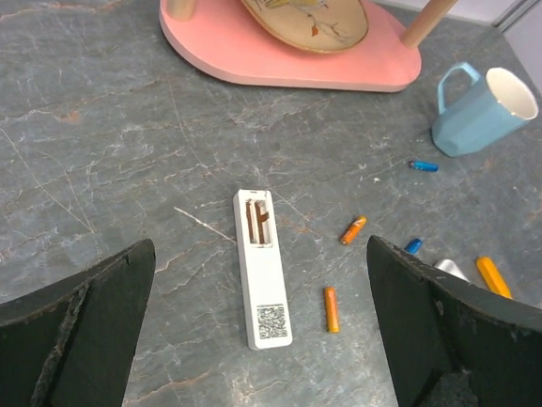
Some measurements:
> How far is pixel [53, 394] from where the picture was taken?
Approximately 7.8 centimetres.
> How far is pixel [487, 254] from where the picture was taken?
Approximately 48.6 centimetres.
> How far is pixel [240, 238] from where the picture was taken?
Approximately 34.6 centimetres.
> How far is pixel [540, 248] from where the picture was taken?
Approximately 53.2 centimetres.
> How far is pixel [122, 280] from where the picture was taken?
Approximately 11.6 centimetres.
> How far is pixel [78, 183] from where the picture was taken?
Approximately 32.6 centimetres.
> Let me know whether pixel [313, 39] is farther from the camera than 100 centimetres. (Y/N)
N.
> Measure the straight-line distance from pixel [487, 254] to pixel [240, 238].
Approximately 34.5 centimetres.
